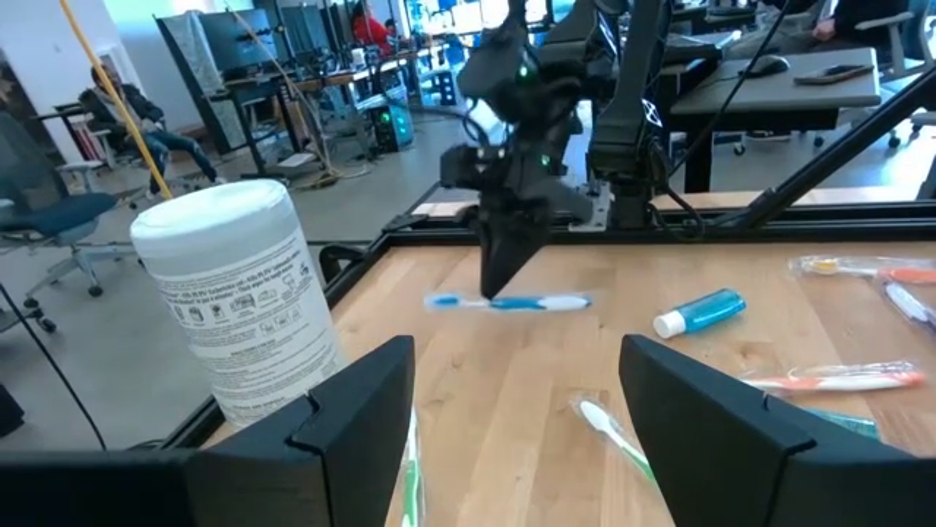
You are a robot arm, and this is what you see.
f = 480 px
Scanning the photo bottom row first and moving up, which gets encountered later, the white cap at column 667, row 322 or the toothbrush at column 595, row 416?
The white cap
Pulling a blind down over this picture from the top, which disappears first: the white cap at column 667, row 322 or the toothbrush at column 595, row 416?
The white cap
